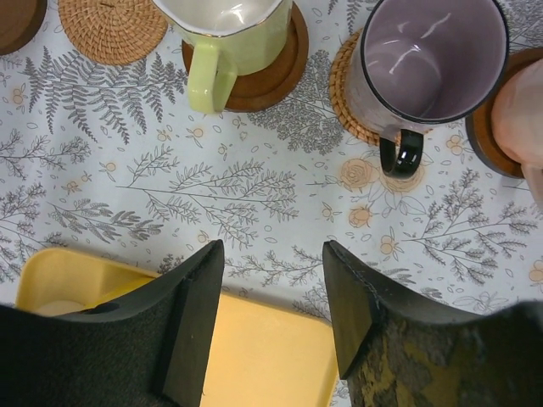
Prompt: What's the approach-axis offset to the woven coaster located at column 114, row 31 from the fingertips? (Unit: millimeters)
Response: 222

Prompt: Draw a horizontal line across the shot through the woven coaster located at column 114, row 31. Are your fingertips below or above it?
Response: below

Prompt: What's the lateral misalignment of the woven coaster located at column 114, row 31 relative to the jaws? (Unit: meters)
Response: left 0.142

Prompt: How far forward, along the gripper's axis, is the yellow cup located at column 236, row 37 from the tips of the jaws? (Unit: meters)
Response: 0.106

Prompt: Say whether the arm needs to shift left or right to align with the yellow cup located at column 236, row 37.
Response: left

